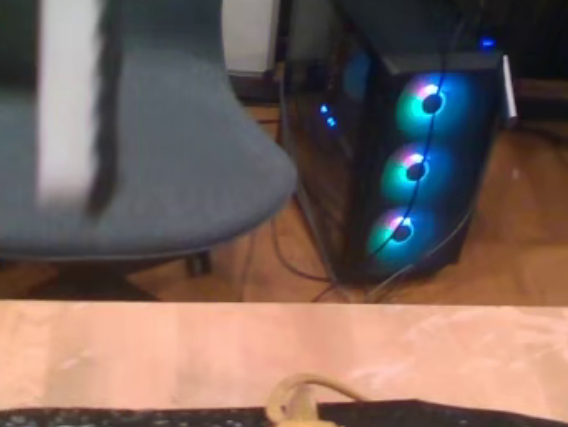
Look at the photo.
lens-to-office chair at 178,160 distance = 4.6 feet
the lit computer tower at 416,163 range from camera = 6.4 feet
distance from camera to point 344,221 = 6.7 feet
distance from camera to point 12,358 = 2.2 feet
